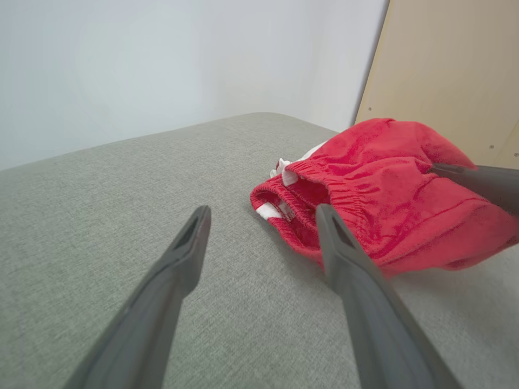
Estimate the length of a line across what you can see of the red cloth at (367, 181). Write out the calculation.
Real size: about 12.9 cm
Endpoints: (338, 134), (421, 269)
Apparent size = sqrt((421 - 338)^2 + (269 - 134)^2) = 158 px
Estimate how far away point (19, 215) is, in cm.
19.5
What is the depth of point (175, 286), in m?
0.076
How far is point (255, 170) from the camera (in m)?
0.298
